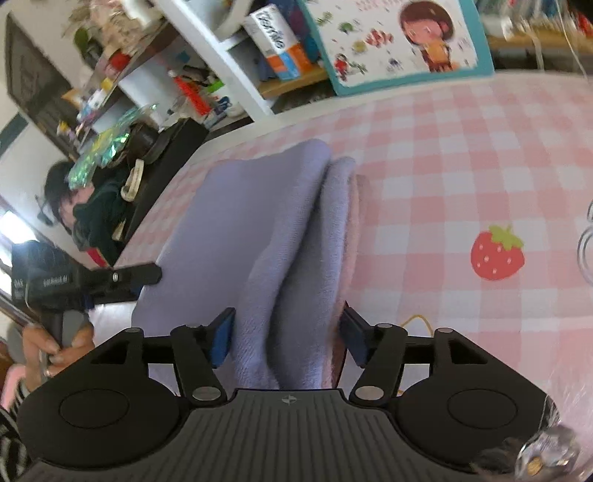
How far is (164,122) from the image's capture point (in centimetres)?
70.6

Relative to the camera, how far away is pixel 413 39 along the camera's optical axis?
0.26 m

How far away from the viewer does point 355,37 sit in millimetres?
296

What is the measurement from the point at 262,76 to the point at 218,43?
0.13 meters

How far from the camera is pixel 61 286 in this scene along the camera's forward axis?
16.2cm

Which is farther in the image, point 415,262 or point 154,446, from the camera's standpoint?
point 415,262

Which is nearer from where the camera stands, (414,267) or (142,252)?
(414,267)

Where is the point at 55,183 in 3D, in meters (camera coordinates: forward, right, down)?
(0.878, -1.032, -0.284)

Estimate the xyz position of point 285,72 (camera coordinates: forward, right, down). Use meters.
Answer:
(0.414, -0.005, -0.304)

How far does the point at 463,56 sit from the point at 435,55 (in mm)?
38

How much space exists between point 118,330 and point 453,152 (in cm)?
45.4

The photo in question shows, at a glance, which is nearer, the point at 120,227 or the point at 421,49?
the point at 421,49

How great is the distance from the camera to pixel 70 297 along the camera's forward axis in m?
0.18

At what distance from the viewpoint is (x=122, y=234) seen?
0.54 metres

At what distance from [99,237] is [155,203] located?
0.568ft

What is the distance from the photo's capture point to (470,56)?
0.747ft

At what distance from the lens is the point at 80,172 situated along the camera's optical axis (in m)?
0.56

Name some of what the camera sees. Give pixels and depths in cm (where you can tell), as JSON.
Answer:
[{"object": "lavender garment", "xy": [259, 223]}, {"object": "checked bedspread", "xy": [463, 167], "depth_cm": 18.7}]
